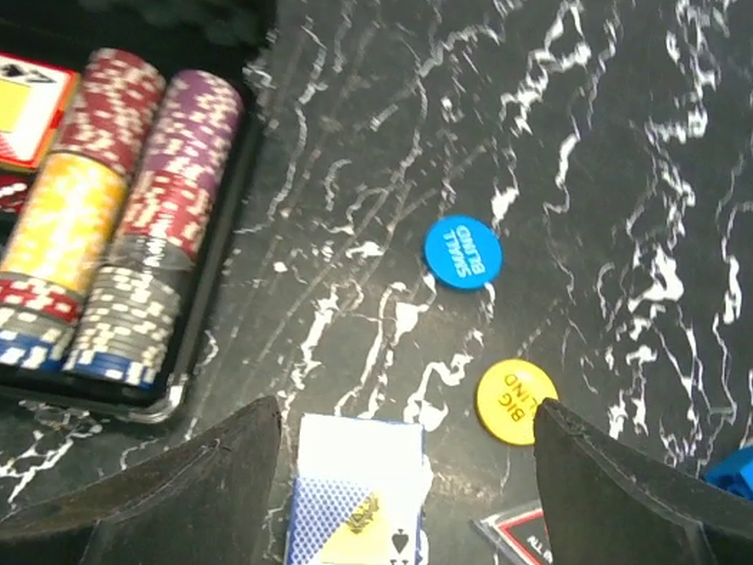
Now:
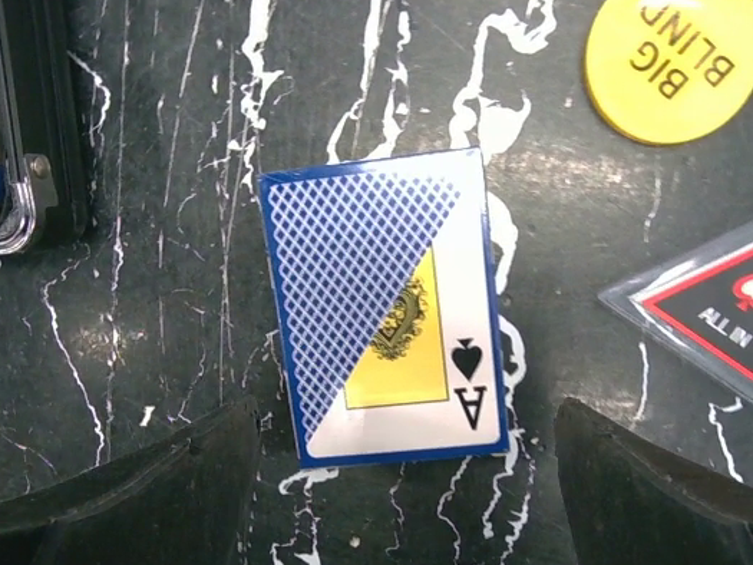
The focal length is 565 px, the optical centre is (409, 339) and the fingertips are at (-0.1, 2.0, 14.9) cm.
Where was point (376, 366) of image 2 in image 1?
[345, 537]
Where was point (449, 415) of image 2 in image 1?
out of view
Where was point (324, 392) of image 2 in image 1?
[310, 549]
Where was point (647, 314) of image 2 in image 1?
[499, 536]
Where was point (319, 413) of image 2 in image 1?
[302, 563]
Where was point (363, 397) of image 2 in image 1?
[333, 556]
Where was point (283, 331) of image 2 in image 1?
[293, 505]
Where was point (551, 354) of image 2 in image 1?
[444, 553]
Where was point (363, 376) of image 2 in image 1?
[335, 542]
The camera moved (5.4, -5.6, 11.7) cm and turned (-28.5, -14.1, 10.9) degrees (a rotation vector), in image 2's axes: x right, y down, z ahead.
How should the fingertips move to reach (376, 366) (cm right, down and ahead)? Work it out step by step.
In image 1: (345, 537)
Lens distortion: small
Corrected for the turn = (345, 537) rotated by (28.5, 14.1, -10.9) degrees = (497, 243)
Disparity in y = 243 - 366 = -123 px
Pixels from centre = 243 - 339 = -96 px
Depth = (focal length × move down - pixels from centre × move ahead) / disparity = (565 × (-5.6) - (-96) × 11.7) / (-123) = (-3164 - (-1123.2)) / (-123) = -2040.8 / (-123) = 16.6 cm
Right of the camera = (x - centre x) × depth / focal length = (376 - 409) × 16.6 / 565 = -1.0 cm
Down from the camera = (y - centre y) × depth / focal length = (366 - 339) × 16.6 / 565 = 0.8 cm
Offset = (right, down, depth) - fingertips = (-1.0, 0.8, 16.6) - (-0.1, 2.0, 14.9) = (-0.9, -1.2, 1.7) cm
Would closing now pinch that exact spot? no
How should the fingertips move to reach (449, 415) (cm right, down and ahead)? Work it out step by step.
In image 1: out of view, so can't triangulate
Depth ≈ 17.0 cm
Right of the camera = (x - centre x) × depth / focal length = (449 - 409) × 17.0 / 565 = 1.2 cm
Down from the camera = (y - centre y) × depth / focal length = (415 - 339) × 17.0 / 565 = 2.3 cm
Offset = (right, down, depth) - fingertips = (1.2, 2.3, 17.0) - (-0.1, 2.0, 14.9) = (1.3, 0.3, 2.1) cm
Would closing now pinch that exact spot? maybe
